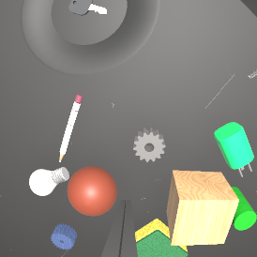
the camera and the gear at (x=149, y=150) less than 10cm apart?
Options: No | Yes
No
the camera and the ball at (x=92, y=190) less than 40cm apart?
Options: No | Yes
Yes
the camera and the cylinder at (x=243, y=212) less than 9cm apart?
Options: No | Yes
No
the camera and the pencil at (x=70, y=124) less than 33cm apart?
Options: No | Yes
Yes
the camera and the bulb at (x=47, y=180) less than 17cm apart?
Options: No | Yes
No
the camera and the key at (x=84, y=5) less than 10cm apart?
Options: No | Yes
No
